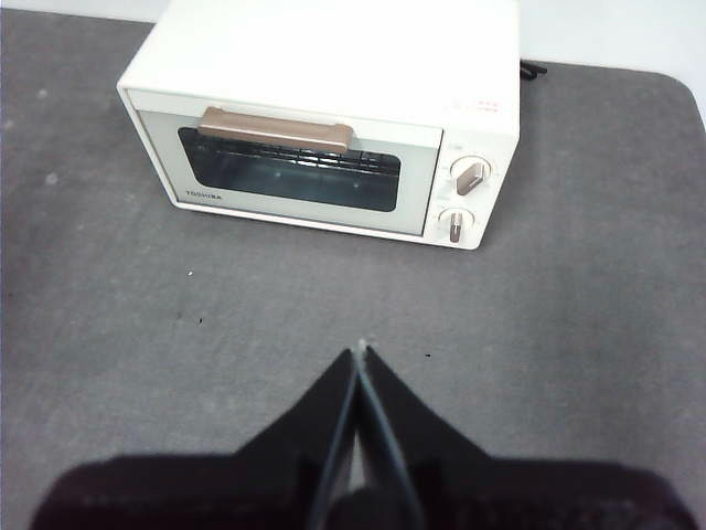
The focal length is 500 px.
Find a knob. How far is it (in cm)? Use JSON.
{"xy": [469, 170], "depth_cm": 45.6}
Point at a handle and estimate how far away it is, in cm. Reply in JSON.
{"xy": [332, 138], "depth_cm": 43.2}
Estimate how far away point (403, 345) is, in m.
0.53
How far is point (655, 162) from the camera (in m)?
0.69
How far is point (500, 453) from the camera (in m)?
0.48
